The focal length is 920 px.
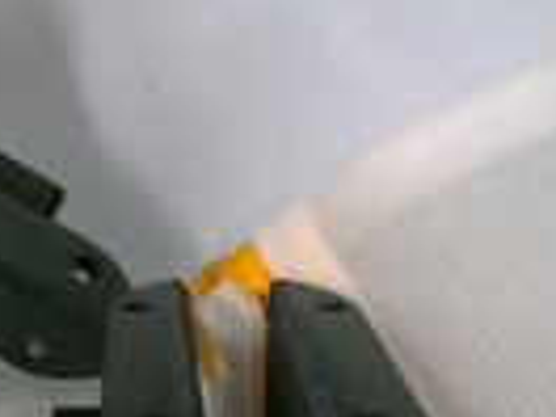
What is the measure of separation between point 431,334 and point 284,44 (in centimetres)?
5.5

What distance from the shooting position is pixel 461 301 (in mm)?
120

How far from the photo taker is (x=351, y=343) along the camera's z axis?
8.6cm

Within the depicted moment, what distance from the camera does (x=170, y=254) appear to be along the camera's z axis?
13.6cm

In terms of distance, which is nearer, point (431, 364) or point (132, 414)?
point (132, 414)

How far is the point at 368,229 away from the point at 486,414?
0.099ft

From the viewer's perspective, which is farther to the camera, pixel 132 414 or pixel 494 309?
pixel 494 309

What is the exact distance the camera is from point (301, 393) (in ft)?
0.260

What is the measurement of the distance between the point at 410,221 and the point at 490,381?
2.5 centimetres

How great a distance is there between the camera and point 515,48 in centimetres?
13.7

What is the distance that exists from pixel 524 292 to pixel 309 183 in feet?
0.111

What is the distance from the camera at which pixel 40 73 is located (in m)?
0.163

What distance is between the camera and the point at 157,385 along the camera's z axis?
0.076 m

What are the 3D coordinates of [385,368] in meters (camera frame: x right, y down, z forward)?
(0.009, 0.014, 0.081)

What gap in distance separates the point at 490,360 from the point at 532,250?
1.5 centimetres

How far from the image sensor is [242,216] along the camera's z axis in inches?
5.31

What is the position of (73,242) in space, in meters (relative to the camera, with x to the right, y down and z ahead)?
(-0.025, 0.004, 0.111)

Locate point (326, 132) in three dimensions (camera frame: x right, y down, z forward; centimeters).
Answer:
(0.7, -1.1, 13.9)

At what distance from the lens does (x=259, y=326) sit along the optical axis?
9.9cm

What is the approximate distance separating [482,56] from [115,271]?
0.063 metres
